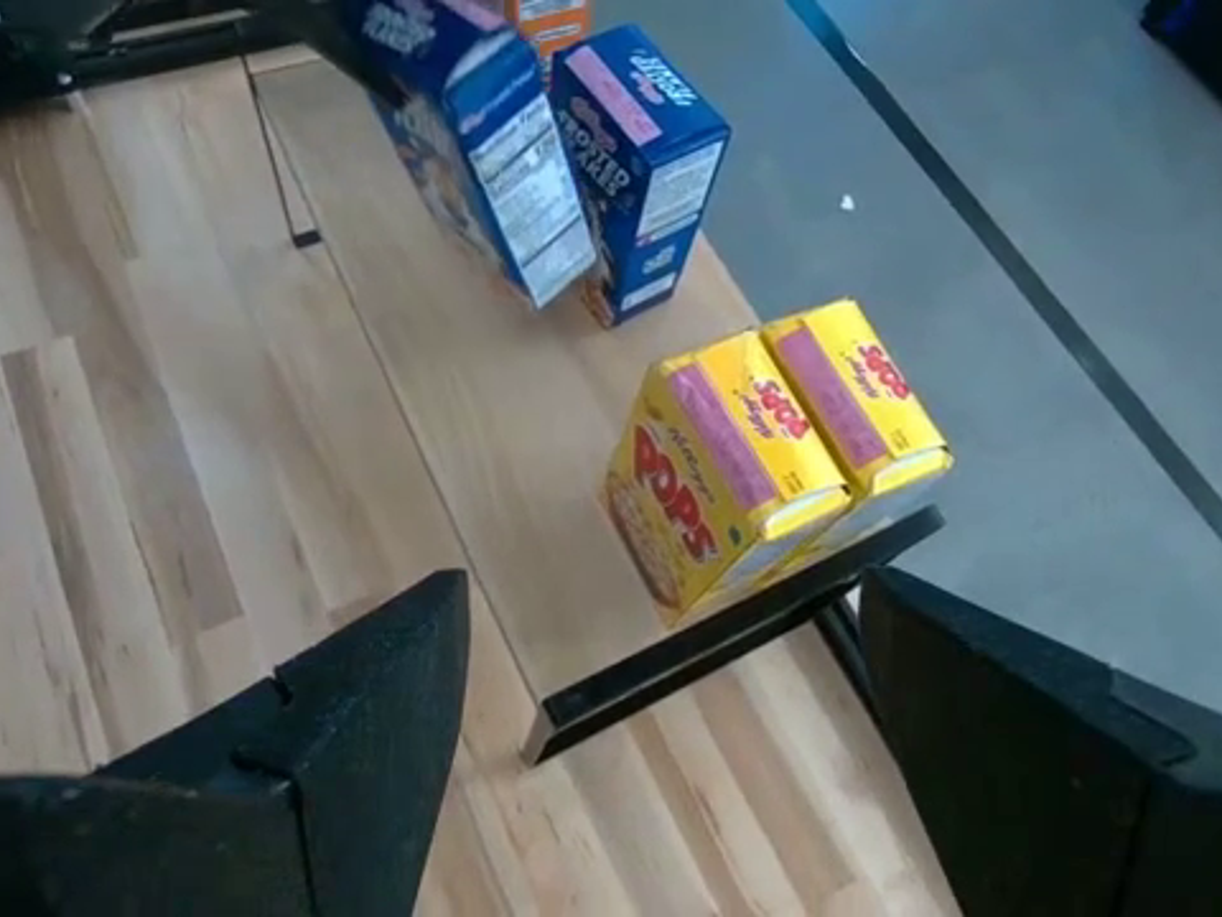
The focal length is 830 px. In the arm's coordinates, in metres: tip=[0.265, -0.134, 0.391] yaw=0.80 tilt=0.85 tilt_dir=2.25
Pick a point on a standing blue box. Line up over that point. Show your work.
Standing blue box: pixel (640, 166)
Going straight down, the gripper lands at: (524, 819)
Offset right in the image ≈ 0.024 m
Offset up in the image ≈ 0.225 m
Image right, in the arm's axes = (cos(yaw), sin(yaw)) = (cos(0.80), sin(0.80)) = (0.697, 0.717)
Image up, in the arm's axes = (-sin(yaw), cos(yaw)) = (-0.717, 0.697)
Move = offset right * image right + offset up * image up = 0.024 * (0.697, 0.717) + 0.225 * (-0.717, 0.697) = (-0.145, 0.174) m
Goal = tip + move = (0.265, -0.134) + (-0.145, 0.174) = (0.120, 0.040) m
Length of the move = sqrt((-0.145)^2 + 0.174^2) = 0.226 m
Lined up already (within 0.02 m)? 0.226 >= 0.02, so no
